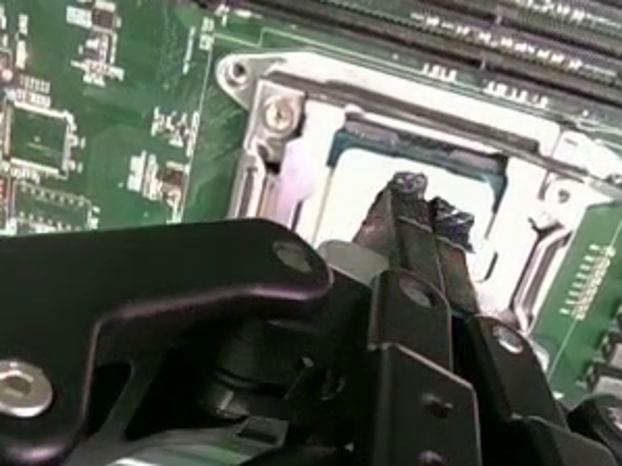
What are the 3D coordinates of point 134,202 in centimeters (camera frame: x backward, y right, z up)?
(-21.5, -4.5, 0.8)

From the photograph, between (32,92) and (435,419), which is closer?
(435,419)

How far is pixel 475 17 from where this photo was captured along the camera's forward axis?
18.3cm

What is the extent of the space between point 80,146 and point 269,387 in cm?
12.2

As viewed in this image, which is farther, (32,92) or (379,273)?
(32,92)

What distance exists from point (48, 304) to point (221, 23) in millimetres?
123

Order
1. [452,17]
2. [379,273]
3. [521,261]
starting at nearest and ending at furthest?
[379,273]
[452,17]
[521,261]

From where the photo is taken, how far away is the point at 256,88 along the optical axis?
0.636 ft

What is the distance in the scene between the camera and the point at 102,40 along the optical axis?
0.198 meters

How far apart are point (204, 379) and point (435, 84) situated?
10.7cm

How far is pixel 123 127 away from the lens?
0.206 m

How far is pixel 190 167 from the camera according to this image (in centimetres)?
20.9

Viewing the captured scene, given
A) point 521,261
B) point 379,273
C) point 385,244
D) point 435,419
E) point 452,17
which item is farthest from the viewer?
point 521,261

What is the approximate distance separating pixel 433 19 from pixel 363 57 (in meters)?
0.018

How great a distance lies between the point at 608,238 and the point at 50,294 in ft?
0.513

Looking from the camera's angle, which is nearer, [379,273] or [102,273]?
[102,273]

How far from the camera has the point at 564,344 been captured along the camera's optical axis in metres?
0.219

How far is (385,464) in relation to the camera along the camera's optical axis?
0.076 m

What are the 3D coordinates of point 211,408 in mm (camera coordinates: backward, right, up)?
(-106, -13, -23)

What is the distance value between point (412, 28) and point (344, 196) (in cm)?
4.2

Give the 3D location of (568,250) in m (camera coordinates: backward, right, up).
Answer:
(-0.207, 0.065, -0.004)

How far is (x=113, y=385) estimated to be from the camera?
0.093m

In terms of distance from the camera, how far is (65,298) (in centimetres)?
8.5
